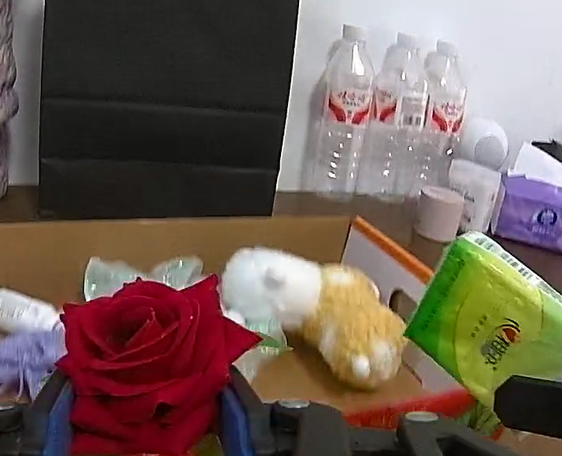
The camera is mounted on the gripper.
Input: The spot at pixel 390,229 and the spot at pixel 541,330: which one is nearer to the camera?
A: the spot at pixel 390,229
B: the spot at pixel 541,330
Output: B
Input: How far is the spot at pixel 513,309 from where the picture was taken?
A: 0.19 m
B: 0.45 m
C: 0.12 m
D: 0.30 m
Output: A
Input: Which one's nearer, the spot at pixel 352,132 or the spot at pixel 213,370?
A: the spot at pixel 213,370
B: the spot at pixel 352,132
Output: A
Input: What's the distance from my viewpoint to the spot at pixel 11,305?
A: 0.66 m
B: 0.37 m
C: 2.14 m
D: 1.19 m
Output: B
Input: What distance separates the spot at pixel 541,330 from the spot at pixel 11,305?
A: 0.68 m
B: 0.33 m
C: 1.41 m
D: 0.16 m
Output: B
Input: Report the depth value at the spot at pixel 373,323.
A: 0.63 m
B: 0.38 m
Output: B
